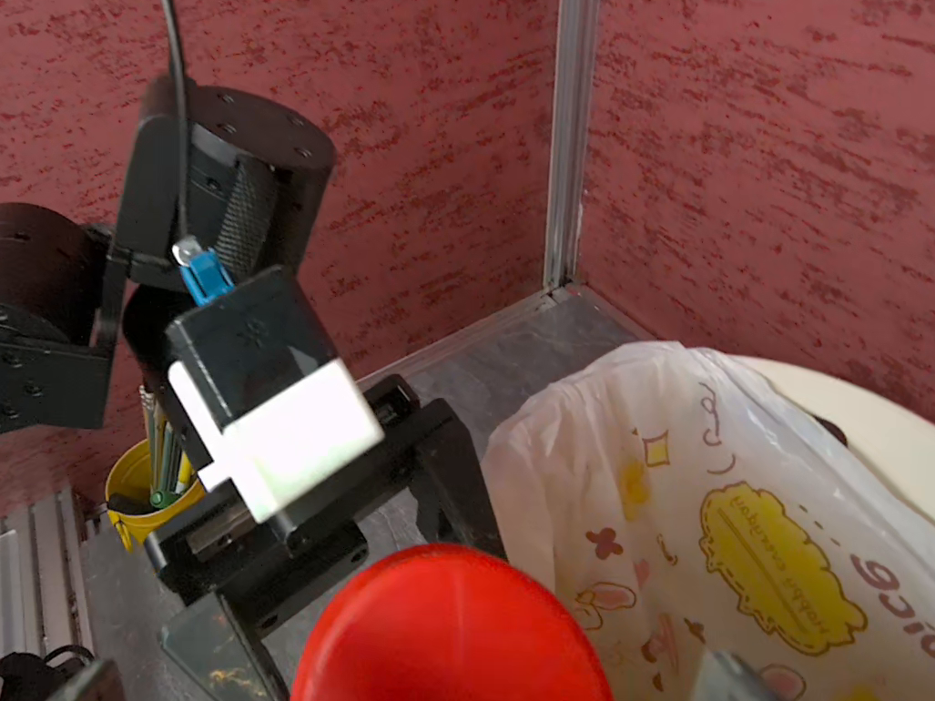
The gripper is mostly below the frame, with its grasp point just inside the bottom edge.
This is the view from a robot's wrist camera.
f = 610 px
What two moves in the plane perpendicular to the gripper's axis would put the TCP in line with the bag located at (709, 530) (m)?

right by 0.190, then down by 0.180

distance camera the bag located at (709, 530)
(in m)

0.387

